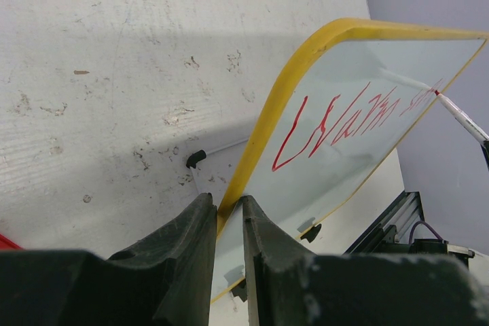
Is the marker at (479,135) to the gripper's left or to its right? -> Right.
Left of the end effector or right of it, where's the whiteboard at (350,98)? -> Right.
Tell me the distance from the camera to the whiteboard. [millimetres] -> 158mm.
